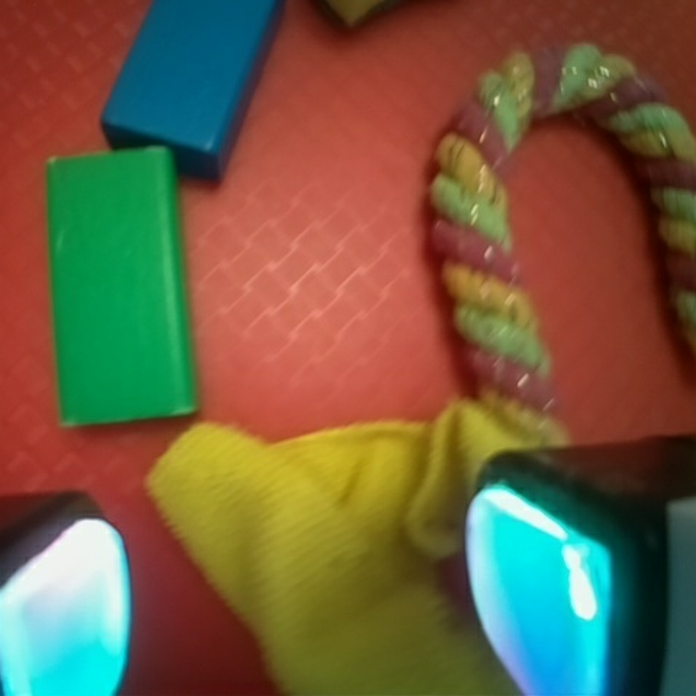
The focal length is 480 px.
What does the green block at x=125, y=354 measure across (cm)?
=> 2.8 centimeters.
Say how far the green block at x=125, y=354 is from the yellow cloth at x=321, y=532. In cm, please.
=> 5.3 centimeters.
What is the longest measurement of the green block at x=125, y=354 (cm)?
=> 5.8 centimeters.
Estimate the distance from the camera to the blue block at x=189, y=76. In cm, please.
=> 10.8 centimeters.
